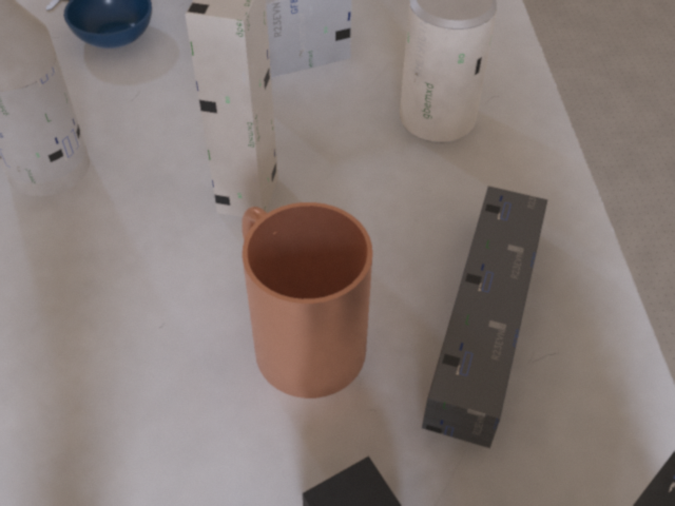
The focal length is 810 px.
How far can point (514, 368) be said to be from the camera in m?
0.547

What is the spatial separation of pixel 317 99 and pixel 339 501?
0.389m

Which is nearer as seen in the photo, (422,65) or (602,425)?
(602,425)

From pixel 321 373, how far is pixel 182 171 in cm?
24.0

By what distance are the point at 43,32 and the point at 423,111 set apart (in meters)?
0.294

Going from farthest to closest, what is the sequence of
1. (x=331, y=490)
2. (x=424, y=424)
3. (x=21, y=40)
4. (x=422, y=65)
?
(x=422, y=65) > (x=21, y=40) > (x=424, y=424) > (x=331, y=490)

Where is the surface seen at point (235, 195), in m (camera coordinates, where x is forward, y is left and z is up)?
(0.612, 0.077, 0.044)

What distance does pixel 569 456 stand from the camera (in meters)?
0.507

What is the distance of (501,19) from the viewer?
2.617 feet

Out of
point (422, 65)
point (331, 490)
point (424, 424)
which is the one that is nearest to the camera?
point (331, 490)

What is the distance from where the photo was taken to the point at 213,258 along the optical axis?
605 mm

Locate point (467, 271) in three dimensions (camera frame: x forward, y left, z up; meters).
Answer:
(0.549, -0.089, -0.013)

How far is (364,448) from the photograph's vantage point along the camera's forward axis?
510 mm

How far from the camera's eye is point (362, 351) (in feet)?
1.730

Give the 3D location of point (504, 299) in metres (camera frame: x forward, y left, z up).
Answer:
(0.535, -0.111, -0.031)

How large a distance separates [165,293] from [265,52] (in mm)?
186

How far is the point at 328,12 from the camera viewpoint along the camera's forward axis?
0.708 m

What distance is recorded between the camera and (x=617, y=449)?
510mm

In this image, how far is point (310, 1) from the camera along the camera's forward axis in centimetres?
69.2

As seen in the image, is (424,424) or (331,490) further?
(424,424)

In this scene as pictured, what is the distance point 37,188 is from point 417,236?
0.301m

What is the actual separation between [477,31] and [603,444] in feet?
1.003
